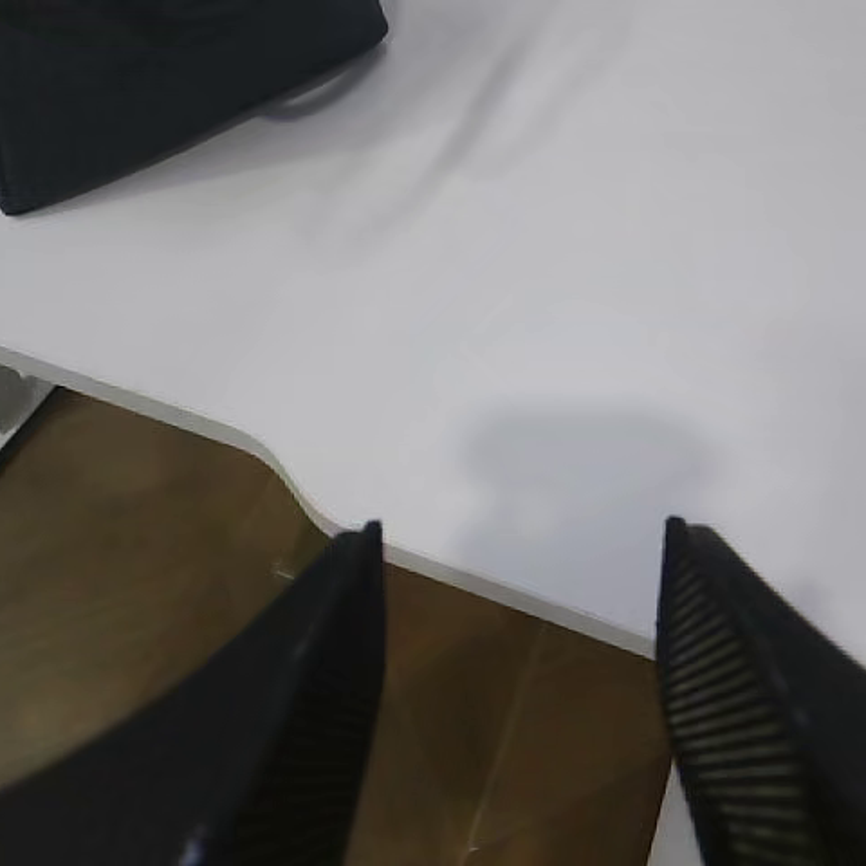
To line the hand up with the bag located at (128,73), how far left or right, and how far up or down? Left 0.171 meters, up 0.041 meters.
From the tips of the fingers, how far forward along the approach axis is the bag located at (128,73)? 0.334 meters.
